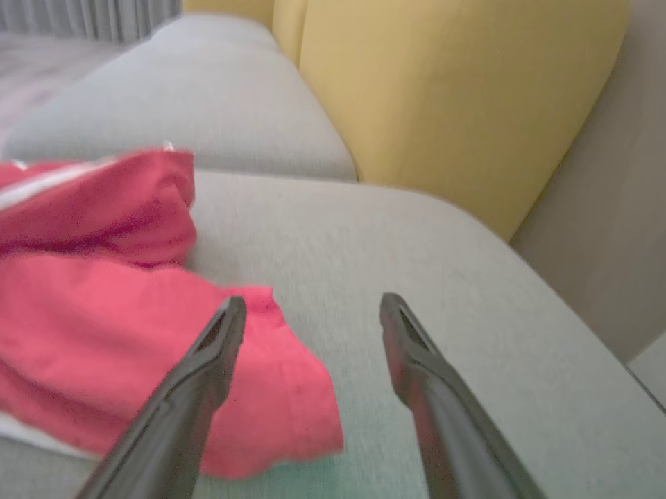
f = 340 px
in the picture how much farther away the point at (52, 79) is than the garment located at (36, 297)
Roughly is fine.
by 1.61 meters
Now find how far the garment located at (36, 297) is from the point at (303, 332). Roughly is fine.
Around 0.14 meters.
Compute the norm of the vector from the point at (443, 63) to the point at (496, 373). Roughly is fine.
Around 0.42 meters.
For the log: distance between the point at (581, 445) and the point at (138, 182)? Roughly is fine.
0.29 meters or so.
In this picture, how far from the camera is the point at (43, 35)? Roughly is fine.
I'd estimate 2.67 meters.
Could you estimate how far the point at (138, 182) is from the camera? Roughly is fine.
About 0.19 meters.
